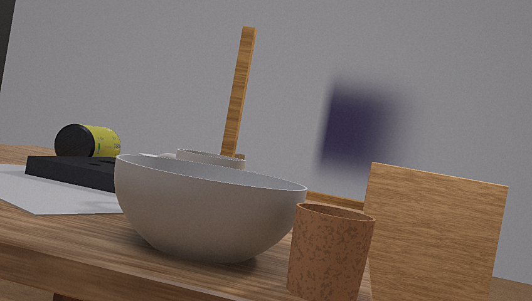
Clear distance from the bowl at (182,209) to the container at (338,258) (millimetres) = 11 mm
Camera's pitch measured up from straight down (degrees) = 89 degrees
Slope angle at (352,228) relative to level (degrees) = 88 degrees
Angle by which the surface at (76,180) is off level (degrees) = 90 degrees
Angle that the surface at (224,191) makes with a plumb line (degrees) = 1 degree
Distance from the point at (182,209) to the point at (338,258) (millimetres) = 114 mm
